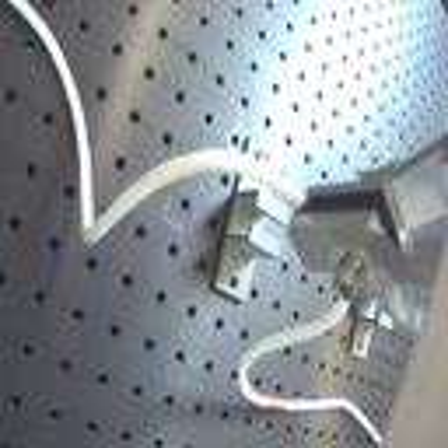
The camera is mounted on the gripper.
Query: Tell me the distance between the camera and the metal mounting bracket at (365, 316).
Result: 35.5 centimetres.
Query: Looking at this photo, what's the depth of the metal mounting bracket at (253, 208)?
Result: 24.8 centimetres.
